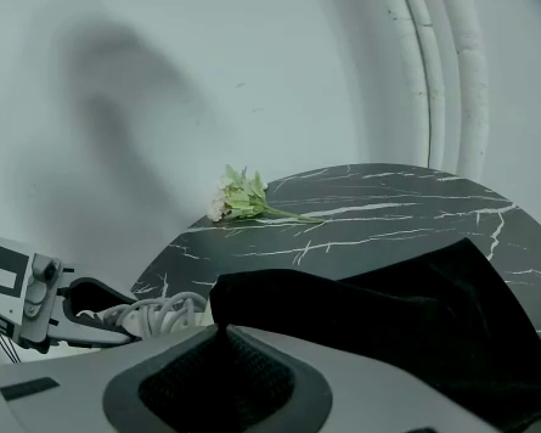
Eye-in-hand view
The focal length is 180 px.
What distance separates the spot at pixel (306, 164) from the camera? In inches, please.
25.5 inches.
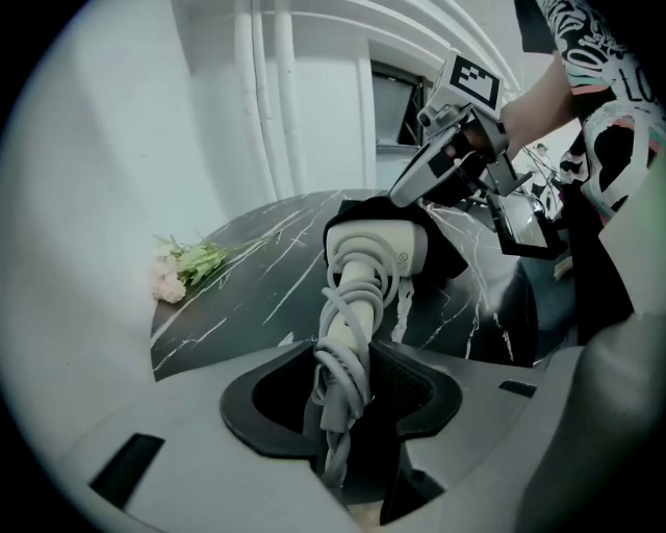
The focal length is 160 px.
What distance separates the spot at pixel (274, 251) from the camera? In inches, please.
11.6 inches.
